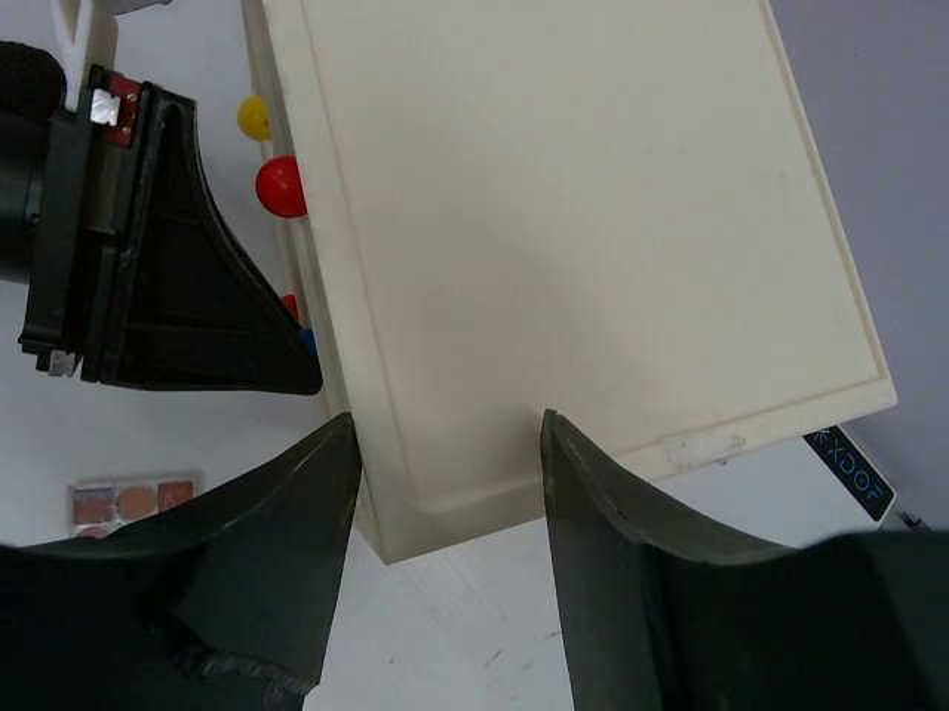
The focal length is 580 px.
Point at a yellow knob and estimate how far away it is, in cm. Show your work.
Location: (255, 116)
Opposite edges: (247, 98), (258, 141)
Apparent size = √((258 - 247)² + (141 - 98)²) = 44 px
Physical size ≈ 1.9 cm
Depth = focal length × physical size / apparent size = 580 × 1.9 / 44 = 25.0 cm
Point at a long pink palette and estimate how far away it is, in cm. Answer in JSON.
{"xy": [134, 501], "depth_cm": 32.3}
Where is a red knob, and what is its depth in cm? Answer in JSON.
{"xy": [279, 185], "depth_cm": 17.3}
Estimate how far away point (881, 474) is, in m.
0.490
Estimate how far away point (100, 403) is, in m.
0.331
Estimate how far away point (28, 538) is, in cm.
31.0
